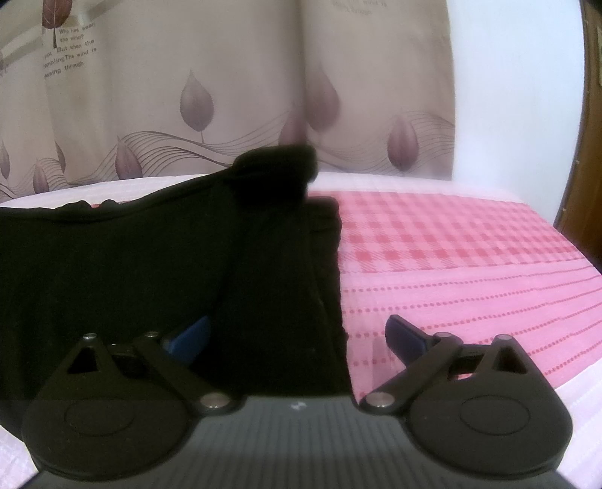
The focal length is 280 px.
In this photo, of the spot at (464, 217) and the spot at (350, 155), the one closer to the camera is the spot at (464, 217).
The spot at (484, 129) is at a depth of 0.382 meters.
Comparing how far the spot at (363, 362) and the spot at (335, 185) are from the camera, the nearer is the spot at (363, 362).
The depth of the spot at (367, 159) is 0.400 meters.
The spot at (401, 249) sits 0.244 meters from the camera.
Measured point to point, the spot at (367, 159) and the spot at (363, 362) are 0.327 meters apart.
